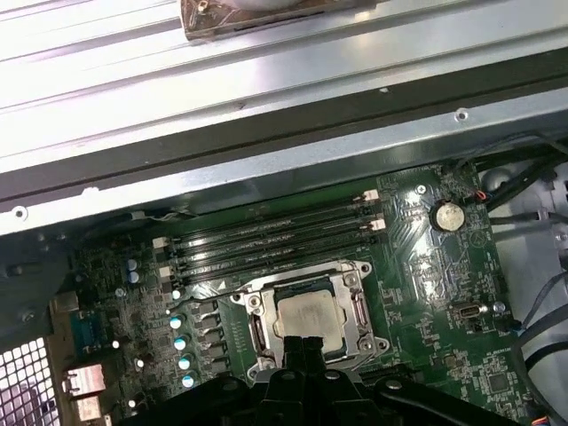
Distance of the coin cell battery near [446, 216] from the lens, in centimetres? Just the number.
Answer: 24.7
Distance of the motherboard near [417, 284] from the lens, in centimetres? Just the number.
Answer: 25.1
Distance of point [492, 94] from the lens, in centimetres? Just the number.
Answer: 10.6
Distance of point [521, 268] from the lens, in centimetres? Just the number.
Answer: 26.4
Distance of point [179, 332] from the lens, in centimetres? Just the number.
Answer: 25.1
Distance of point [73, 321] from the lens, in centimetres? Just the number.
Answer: 24.2
